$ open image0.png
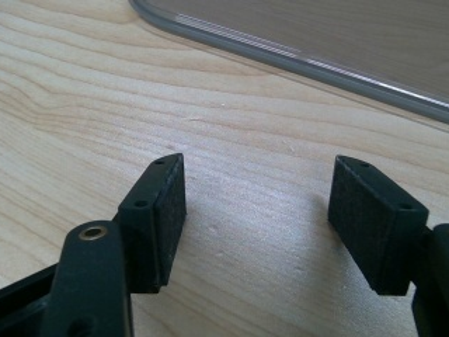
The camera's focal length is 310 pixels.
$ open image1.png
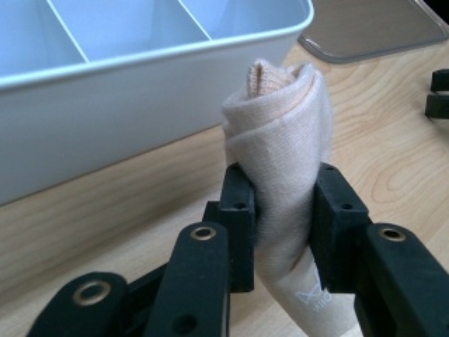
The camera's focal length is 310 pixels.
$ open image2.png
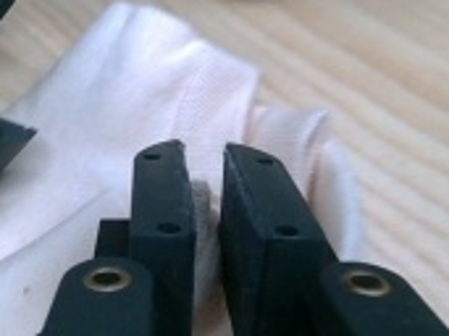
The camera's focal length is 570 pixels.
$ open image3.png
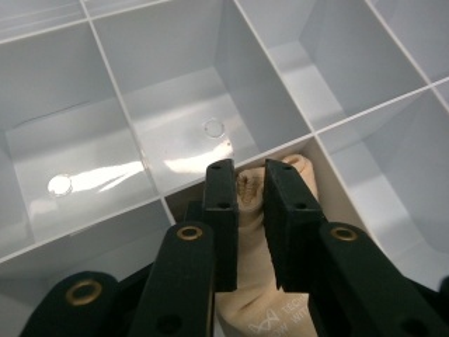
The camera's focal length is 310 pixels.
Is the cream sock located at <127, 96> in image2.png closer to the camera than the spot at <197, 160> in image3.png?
yes

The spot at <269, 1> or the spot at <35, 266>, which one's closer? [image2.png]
spot at <35, 266>

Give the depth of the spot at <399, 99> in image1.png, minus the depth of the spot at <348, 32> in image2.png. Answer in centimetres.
11.0

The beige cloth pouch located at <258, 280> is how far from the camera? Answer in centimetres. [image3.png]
10.3

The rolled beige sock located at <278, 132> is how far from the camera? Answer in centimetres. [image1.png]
8.0

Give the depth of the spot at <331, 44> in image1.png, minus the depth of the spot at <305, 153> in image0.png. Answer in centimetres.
18.3

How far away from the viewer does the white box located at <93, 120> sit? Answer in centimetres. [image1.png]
12.1

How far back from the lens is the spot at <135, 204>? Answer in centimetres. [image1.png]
16.1

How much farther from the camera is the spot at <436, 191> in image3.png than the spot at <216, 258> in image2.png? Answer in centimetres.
4.8

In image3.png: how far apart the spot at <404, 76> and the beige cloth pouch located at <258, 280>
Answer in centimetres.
11.4

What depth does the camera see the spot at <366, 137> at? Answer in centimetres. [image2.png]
16.3

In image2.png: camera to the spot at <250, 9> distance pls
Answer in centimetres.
18.5

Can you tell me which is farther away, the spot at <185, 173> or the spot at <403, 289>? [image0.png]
spot at <185, 173>

